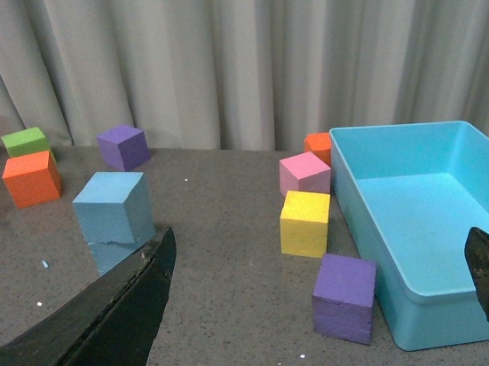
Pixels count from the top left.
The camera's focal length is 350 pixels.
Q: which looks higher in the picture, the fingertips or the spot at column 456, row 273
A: the fingertips
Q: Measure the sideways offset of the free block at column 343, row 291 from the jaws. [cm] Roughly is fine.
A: right by 5 cm
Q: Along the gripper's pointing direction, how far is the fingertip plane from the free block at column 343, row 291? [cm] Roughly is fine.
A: 16 cm
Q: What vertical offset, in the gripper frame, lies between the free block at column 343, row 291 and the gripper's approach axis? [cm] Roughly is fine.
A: down by 22 cm
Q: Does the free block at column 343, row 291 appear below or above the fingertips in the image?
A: below
